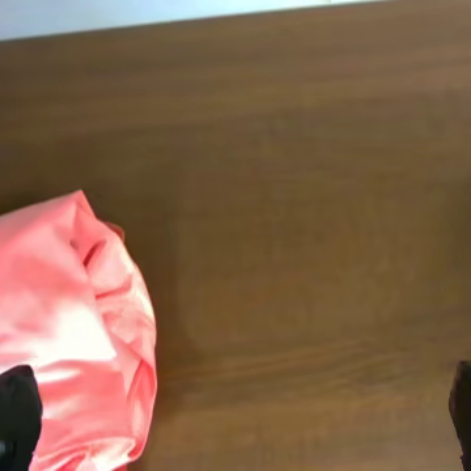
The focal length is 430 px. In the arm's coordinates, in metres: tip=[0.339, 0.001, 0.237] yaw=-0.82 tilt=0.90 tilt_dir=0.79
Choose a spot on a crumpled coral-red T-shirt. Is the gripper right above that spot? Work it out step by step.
Crumpled coral-red T-shirt: at (0, 326)
Where the gripper would land: (260, 421)
Error right in the image ≈ -0.162 m
Error up in the image ≈ 0.052 m
Image right, in the arm's axes = (cos(yaw), sin(yaw)) = (cos(-0.82), sin(-0.82)) = (0.682, -0.731)
Image up, in the arm's axes = (-sin(yaw), cos(yaw)) = (0.731, 0.682)
Move = error right · image right + error up · image up = -0.162 · (0.682, -0.731) + 0.052 · (0.731, 0.682) = (-0.072, 0.154) m
Target = tip + move = (0.339, 0.001) + (-0.072, 0.154) = (0.267, 0.155) m
Length of the move = √((-0.072)² + 0.154²) = 0.170 m
Lined up (within 0.02 m)? 0.170 ≥ 0.02, so no
